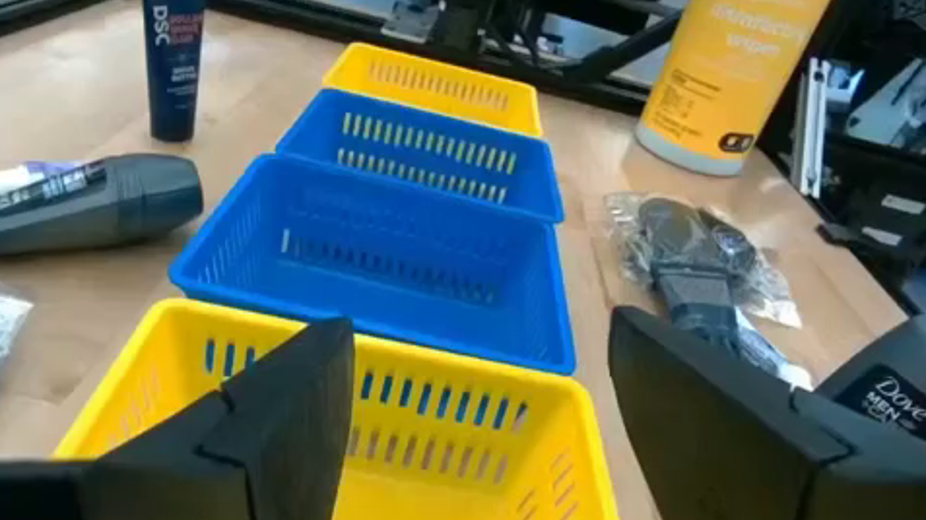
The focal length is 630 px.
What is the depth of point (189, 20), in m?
0.40
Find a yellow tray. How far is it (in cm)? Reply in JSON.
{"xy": [474, 476], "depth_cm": 22.6}
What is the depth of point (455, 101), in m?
0.52
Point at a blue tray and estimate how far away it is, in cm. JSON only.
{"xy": [327, 241], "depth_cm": 32.7}
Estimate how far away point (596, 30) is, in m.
1.03
